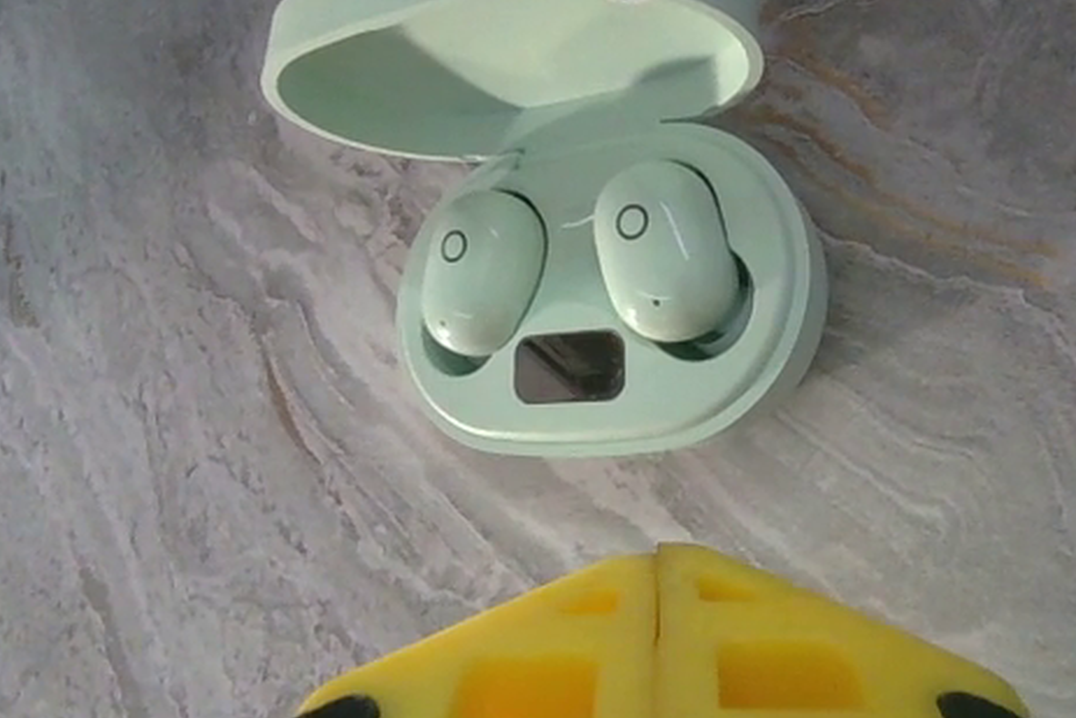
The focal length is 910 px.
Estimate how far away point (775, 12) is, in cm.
12.9
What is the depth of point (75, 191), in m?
0.203
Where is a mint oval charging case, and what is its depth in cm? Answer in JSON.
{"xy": [554, 45], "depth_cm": 11.1}
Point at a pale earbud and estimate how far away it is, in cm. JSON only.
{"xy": [486, 254], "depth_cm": 11.5}
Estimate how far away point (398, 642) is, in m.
0.135
